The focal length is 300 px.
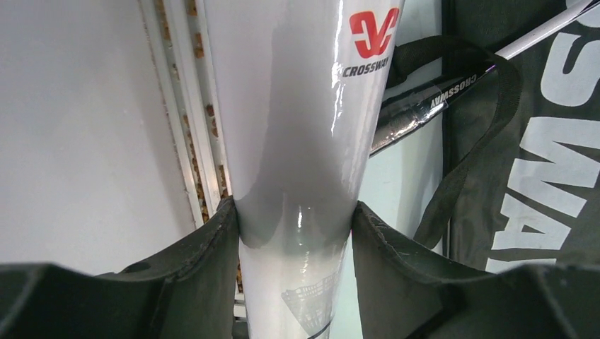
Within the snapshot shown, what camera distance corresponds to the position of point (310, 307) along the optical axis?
0.473 feet

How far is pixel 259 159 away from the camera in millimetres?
100

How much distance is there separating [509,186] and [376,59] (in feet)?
0.571

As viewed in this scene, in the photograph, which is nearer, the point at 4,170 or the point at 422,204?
the point at 4,170

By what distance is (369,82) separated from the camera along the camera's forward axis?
90 mm

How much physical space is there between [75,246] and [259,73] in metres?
0.178

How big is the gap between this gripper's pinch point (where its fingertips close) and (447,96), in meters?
0.103

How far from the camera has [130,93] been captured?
8.88 inches

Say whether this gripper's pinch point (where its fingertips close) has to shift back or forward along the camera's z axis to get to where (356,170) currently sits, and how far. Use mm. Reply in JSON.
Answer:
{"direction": "back", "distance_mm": 39}

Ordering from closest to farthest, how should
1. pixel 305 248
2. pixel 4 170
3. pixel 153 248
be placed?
pixel 305 248 < pixel 4 170 < pixel 153 248

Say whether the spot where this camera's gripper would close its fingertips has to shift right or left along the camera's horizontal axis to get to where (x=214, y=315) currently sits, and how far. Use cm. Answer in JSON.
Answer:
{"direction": "left", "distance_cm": 2.5}

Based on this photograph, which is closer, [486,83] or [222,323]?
[222,323]

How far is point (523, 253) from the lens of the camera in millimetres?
230

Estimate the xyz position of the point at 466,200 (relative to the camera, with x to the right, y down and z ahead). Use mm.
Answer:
(116, 21, 213)

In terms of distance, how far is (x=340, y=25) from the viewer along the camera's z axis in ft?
0.249

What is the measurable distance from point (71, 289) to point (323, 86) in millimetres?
70

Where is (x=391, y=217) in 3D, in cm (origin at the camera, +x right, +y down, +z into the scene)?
(6.9, 3.6, 23.2)

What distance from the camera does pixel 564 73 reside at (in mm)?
170

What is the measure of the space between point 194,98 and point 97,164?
0.276 feet

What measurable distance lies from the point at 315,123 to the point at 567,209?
0.705 feet

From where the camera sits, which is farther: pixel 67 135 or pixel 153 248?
pixel 153 248

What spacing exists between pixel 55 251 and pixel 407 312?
195 millimetres

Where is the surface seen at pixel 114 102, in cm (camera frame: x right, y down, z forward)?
(-13.0, -4.8, 21.0)

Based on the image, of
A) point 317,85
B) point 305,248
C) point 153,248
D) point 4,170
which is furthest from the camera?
point 153,248

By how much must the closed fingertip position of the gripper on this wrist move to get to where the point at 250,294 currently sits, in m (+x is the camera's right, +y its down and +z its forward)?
(-0.024, 0.044, 0.002)

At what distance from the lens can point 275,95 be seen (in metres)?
0.086

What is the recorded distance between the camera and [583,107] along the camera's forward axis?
176mm
